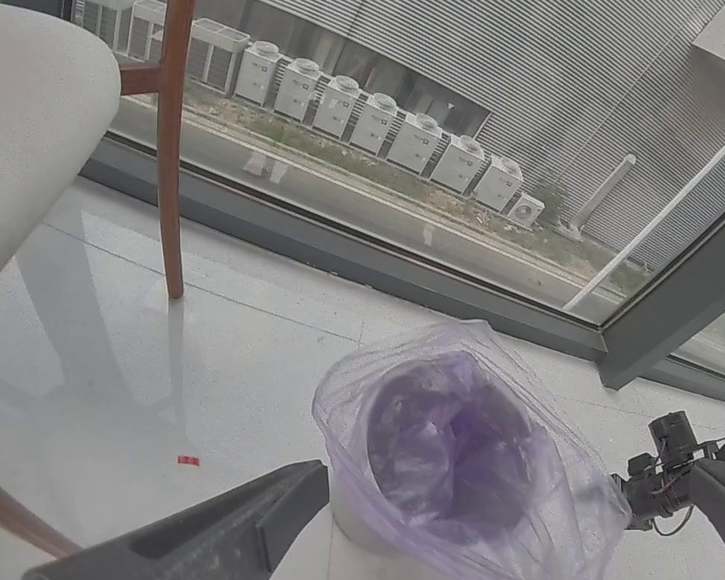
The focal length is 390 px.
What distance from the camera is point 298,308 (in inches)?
28.99

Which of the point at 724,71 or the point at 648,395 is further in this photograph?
the point at 648,395

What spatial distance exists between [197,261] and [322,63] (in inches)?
15.84

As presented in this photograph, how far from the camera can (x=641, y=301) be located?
2.589 ft

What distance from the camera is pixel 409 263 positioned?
831 millimetres

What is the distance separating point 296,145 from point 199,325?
349 mm

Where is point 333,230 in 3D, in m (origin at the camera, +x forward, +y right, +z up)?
(0.809, -0.061, 0.120)

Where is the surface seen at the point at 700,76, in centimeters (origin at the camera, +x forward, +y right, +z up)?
(43.7, 54.7, 38.0)

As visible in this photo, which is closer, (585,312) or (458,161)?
(458,161)

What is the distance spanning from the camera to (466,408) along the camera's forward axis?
44.4cm

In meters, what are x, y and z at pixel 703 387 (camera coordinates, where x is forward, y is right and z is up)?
(0.949, 1.114, -0.353)

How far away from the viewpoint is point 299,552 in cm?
48.2

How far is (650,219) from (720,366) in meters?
0.824

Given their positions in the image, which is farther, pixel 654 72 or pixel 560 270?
pixel 560 270

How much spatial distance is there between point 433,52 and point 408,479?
1.945ft

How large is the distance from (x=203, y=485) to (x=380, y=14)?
704mm

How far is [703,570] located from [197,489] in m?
1.032

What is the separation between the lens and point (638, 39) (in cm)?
43.9

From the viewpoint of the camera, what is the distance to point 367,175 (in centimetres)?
72.3

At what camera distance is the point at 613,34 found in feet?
1.466

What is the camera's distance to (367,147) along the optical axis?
68.2 cm
